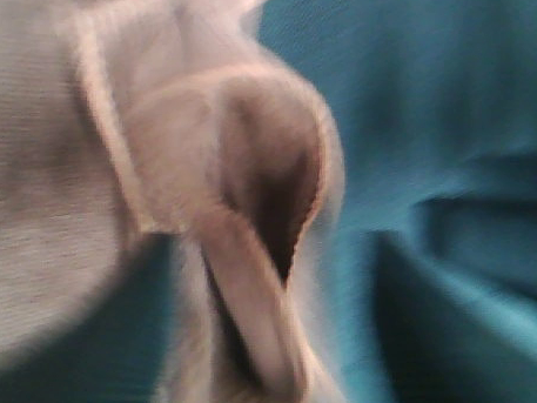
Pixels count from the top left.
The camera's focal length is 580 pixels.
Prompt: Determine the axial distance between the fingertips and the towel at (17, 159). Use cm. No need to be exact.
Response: 4 cm

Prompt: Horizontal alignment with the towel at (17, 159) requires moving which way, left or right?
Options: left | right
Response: left

